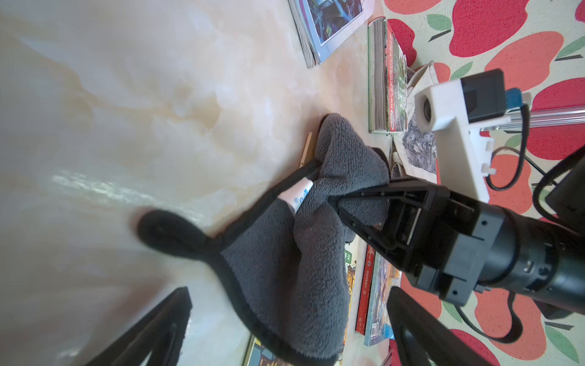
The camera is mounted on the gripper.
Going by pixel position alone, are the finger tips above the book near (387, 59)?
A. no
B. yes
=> A
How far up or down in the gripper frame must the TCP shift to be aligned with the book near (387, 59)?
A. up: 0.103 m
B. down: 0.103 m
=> A
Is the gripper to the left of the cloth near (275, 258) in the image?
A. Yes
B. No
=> B
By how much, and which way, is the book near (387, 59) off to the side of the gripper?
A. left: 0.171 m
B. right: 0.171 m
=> B
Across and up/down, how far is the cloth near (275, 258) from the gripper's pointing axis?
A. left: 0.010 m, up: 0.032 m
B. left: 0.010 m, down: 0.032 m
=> B
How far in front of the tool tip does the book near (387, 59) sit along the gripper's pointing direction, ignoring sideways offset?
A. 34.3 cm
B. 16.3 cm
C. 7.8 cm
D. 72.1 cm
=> A
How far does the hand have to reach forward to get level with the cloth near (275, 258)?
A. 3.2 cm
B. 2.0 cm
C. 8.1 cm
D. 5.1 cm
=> D
